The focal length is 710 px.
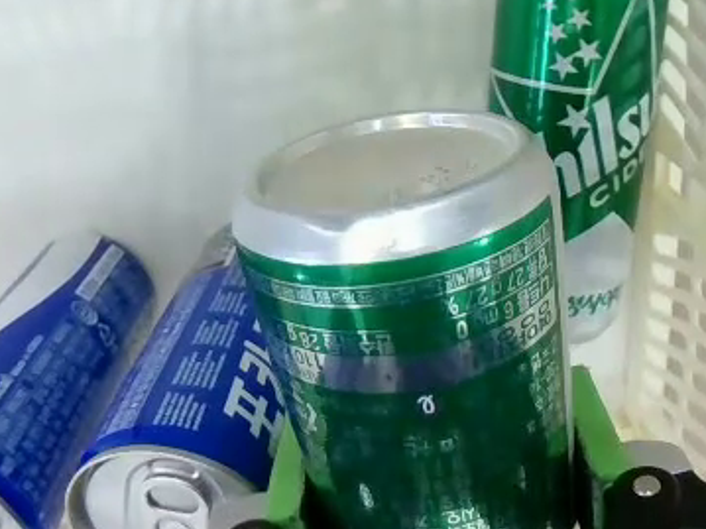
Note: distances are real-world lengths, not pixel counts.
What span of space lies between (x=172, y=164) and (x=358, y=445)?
0.555 feet

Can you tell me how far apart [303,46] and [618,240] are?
4.75 inches

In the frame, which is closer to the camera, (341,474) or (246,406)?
(341,474)

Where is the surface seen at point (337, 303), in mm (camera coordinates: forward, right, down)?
(97, -2, 5)

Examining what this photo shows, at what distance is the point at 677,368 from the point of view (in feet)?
0.77

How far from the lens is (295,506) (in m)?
0.12

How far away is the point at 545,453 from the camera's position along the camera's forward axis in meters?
0.11

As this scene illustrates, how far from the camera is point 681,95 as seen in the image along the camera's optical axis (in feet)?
0.67

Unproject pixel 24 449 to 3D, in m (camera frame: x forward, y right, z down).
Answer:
(0.165, -0.084, 0.048)

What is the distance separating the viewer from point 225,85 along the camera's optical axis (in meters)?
0.24

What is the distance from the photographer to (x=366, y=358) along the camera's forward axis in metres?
0.10

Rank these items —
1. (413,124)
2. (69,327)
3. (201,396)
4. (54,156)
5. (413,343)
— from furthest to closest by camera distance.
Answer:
1. (54,156)
2. (69,327)
3. (201,396)
4. (413,124)
5. (413,343)

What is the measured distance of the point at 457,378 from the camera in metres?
0.10

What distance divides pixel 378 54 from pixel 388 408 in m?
0.16

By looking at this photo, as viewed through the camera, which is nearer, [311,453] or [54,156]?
[311,453]

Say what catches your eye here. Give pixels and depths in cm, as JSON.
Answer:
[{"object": "green can", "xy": [423, 380], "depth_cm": 10.0}]

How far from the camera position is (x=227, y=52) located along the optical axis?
0.761 feet

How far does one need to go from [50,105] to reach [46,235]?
5.3 centimetres
